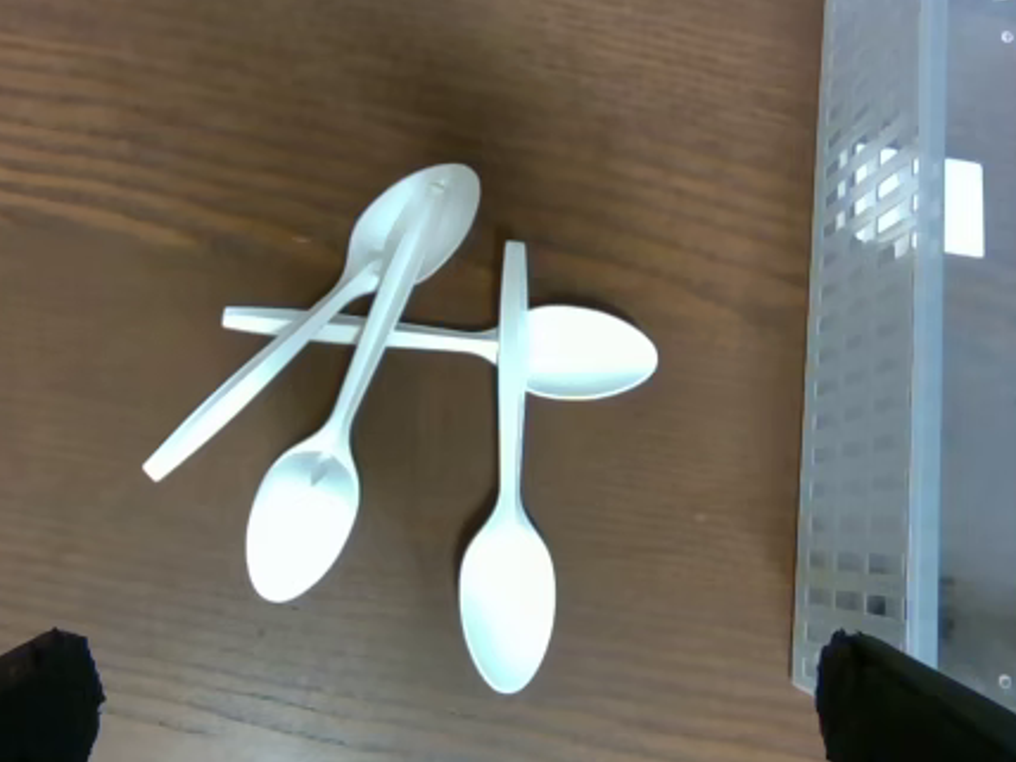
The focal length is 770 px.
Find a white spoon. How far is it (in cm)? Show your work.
Location: (504, 568)
Opposite edges: (506, 248), (506, 691)
Size in pixels = 691 − 248 = 443 px
True size ≈ 16.8 cm
Depth = focal length × true size ÷ size in pixels = 770 × 16.8 ÷ 443 = 29.2 cm
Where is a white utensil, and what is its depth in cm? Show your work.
Location: (373, 243)
Opposite edges: (162, 478), (468, 172)
Size in pixels = √((468 − 162)² + (478 − 172)²) = 433 px
True size ≈ 16.6 cm
Depth = focal length × true size ÷ size in pixels = 770 × 16.6 ÷ 433 = 29.5 cm
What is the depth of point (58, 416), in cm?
28.8
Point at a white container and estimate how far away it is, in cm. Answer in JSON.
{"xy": [1000, 516], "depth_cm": 31.8}
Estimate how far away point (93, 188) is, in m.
0.304
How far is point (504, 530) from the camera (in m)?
0.287
